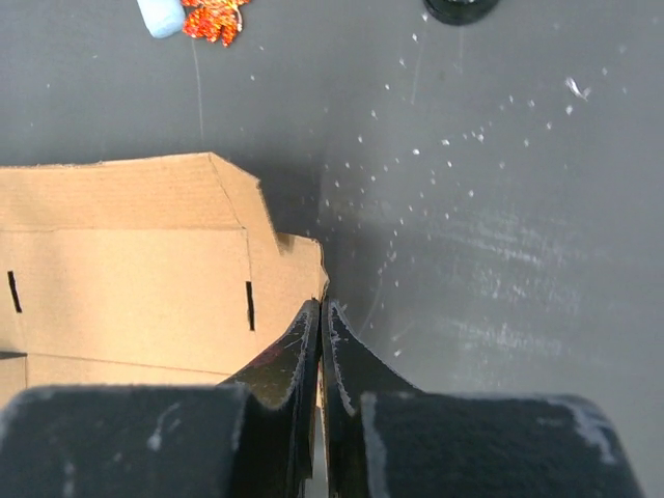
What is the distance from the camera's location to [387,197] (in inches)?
8.76

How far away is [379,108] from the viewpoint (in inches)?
8.59

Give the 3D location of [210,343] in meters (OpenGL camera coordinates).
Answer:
(-0.074, -0.055, -0.245)

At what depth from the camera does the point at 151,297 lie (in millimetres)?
248

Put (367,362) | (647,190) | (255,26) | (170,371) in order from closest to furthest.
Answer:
(367,362) < (647,190) < (255,26) < (170,371)

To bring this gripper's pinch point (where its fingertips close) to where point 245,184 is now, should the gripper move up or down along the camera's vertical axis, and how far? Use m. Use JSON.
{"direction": "up", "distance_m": 0.050}

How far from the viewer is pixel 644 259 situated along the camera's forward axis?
20.1 cm

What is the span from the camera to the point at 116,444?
0.03 meters

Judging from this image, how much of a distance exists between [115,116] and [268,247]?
0.13m

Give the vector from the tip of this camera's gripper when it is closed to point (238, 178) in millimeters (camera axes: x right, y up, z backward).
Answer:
(-38, 53, -32)

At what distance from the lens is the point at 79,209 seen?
23.3 cm

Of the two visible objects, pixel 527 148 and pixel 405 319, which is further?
pixel 405 319

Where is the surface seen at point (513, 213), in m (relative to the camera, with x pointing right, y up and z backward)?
(0.094, 0.020, -0.211)

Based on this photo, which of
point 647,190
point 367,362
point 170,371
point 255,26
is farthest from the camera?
point 170,371

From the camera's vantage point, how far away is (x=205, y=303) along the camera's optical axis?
24.1cm

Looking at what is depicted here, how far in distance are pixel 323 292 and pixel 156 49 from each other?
0.18 m

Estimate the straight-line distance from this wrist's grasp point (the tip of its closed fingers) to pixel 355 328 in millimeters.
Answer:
90

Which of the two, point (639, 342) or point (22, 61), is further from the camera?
point (22, 61)

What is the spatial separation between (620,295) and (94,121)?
0.32m

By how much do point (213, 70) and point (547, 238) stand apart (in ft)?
0.68

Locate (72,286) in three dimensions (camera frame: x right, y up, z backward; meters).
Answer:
(-0.166, -0.022, -0.258)

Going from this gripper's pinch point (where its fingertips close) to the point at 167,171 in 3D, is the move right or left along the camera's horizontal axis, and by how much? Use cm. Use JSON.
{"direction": "left", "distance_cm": 7.6}

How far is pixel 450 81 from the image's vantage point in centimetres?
21.0

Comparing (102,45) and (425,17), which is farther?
(102,45)

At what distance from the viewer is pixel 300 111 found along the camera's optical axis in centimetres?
22.7

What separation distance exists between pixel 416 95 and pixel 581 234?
111 millimetres

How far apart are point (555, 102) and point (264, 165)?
156 mm
